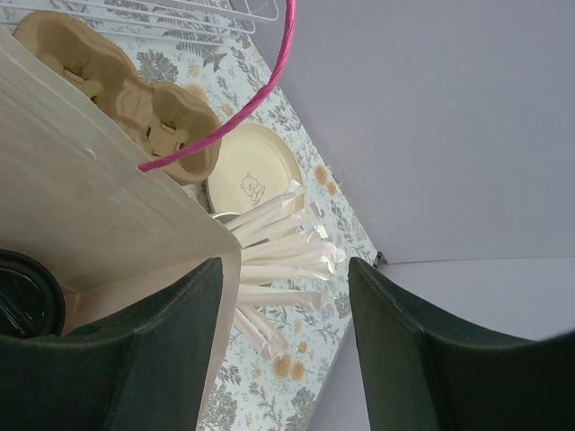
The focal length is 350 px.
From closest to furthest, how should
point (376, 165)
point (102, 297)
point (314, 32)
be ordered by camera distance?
1. point (102, 297)
2. point (314, 32)
3. point (376, 165)

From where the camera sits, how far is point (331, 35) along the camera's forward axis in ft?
1.822

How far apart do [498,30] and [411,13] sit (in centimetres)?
11.5

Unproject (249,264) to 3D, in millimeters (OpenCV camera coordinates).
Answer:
(-38, 44, 349)

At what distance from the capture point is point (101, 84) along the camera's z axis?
0.371m

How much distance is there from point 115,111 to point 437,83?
1.486ft

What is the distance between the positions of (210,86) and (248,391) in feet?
1.478

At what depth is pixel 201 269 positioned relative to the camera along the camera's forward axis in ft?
0.411

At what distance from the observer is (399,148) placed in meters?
0.636

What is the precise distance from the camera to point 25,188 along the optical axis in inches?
7.85

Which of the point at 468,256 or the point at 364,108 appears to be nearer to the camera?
the point at 364,108

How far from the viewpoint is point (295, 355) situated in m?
0.588

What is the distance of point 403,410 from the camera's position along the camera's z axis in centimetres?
7.8

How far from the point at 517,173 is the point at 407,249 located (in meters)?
0.288

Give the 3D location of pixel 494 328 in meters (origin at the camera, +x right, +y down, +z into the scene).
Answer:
(0.351, 0.184, 0.593)

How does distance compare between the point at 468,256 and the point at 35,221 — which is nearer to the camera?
the point at 35,221

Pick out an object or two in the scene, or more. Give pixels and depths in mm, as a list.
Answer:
- bag wall (117, 206): 199 mm

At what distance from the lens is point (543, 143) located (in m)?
0.521
